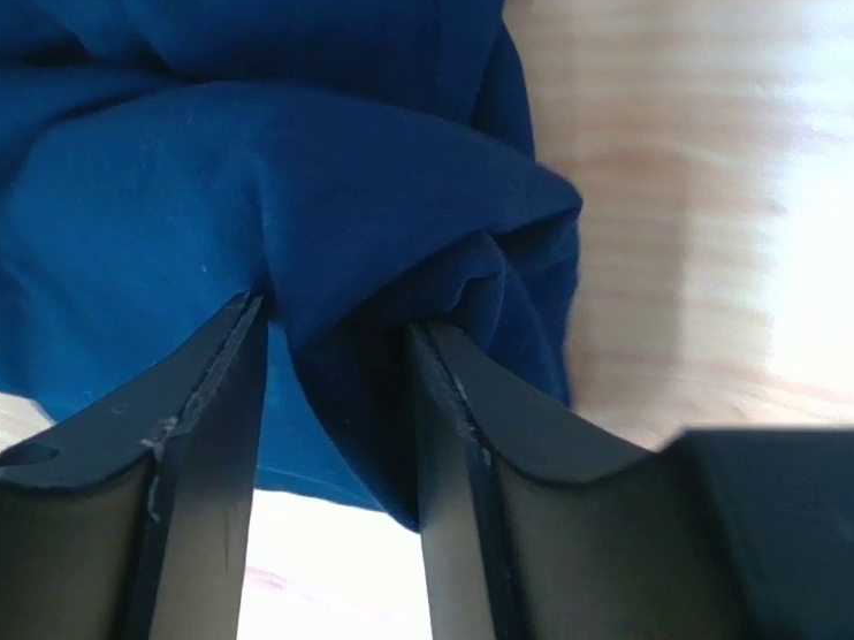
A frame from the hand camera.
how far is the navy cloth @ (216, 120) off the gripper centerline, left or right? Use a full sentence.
Compared with the fingertips, the navy cloth @ (216, 120) sits off to the side by 2.4 cm left.

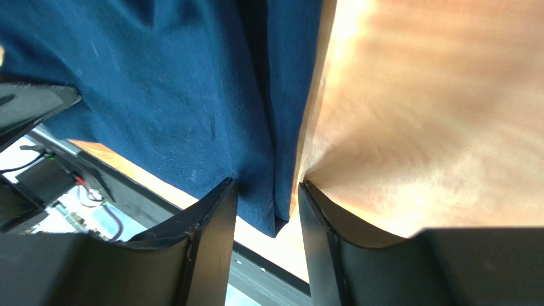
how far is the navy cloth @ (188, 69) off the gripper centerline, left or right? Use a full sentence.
Compared with the fingertips, the navy cloth @ (188, 69) sits off to the side by 3.9 cm left.

